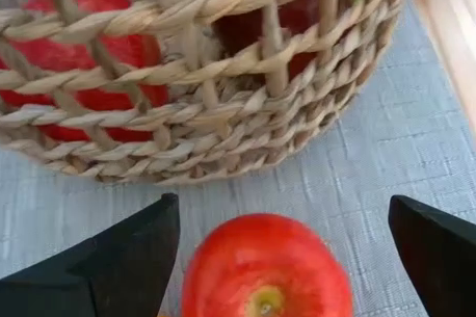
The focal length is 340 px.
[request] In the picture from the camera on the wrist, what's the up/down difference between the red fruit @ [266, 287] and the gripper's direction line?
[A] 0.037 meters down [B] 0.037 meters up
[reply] [A] 0.037 meters down
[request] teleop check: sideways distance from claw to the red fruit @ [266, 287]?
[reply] 0.007 meters left.
